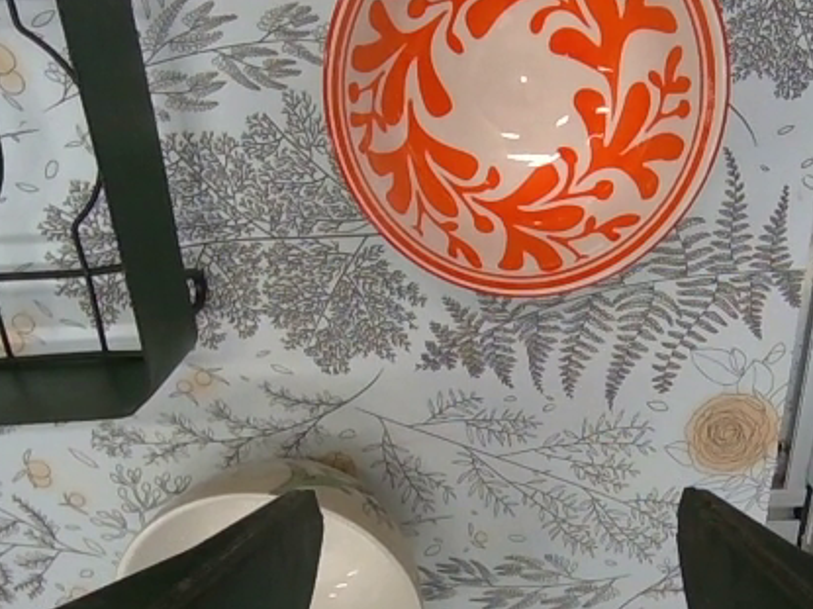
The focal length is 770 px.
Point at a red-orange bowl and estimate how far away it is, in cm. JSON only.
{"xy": [524, 104], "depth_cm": 25.8}
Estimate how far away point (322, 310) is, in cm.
30.4
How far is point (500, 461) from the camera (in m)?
0.338
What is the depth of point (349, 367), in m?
0.316
